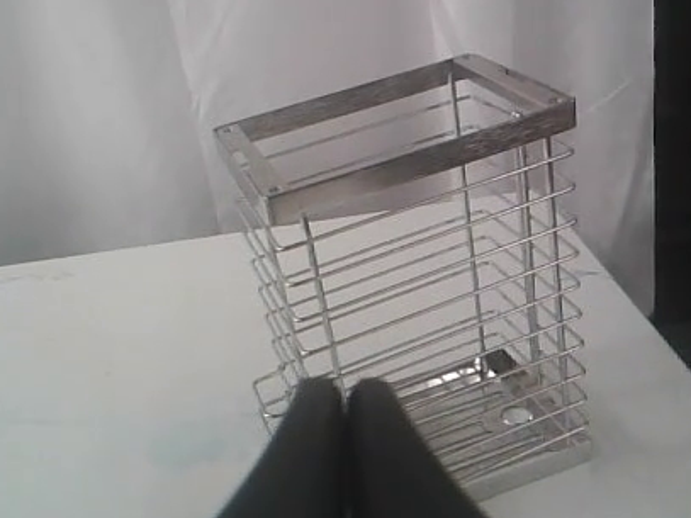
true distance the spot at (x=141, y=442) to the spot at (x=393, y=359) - 7.2 inches
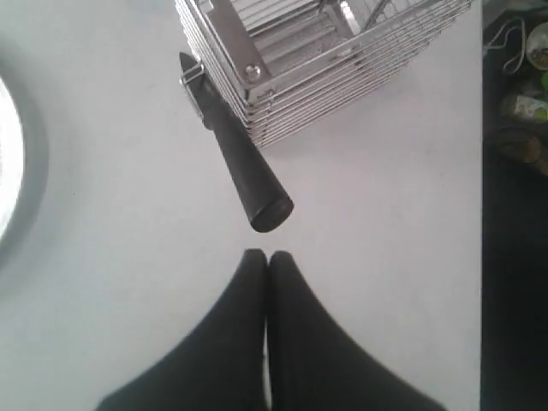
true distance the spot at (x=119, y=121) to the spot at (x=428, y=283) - 12.8 inches
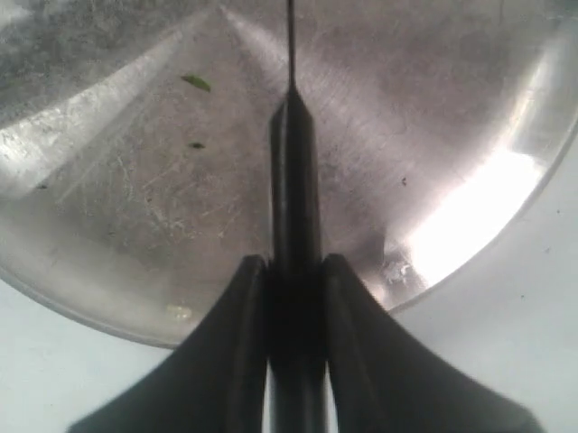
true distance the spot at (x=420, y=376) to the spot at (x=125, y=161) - 5.5 inches
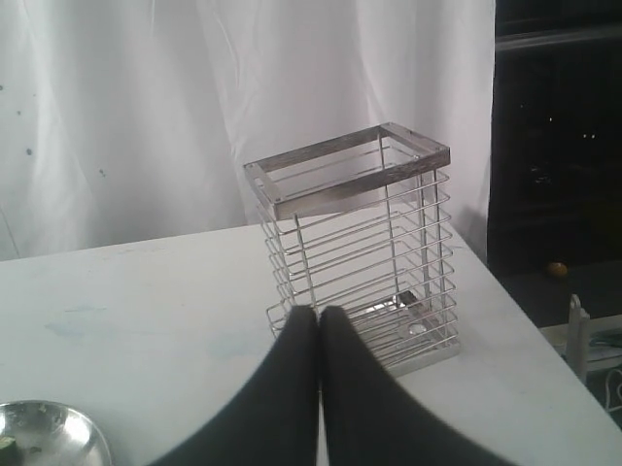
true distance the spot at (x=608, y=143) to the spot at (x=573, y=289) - 26.1 inches
